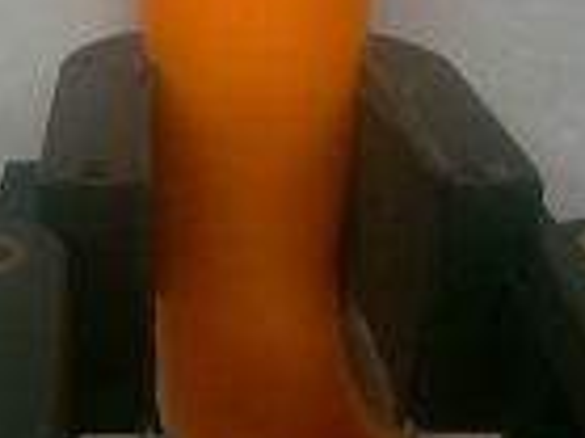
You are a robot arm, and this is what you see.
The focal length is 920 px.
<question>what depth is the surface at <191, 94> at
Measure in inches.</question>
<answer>Maybe 3.3 in.</answer>
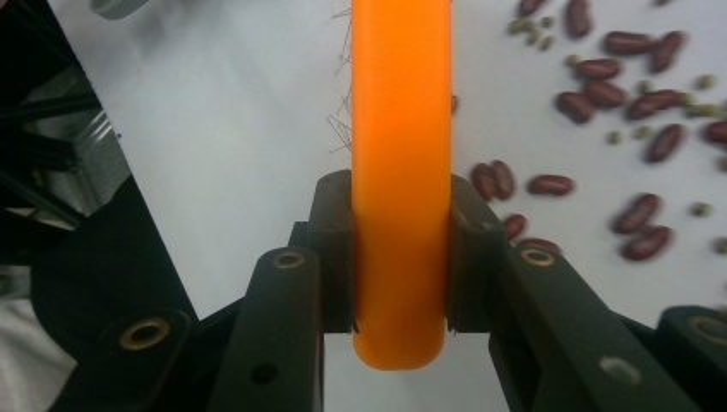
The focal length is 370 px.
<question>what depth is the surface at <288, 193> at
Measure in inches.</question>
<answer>Maybe 7.3 in.</answer>
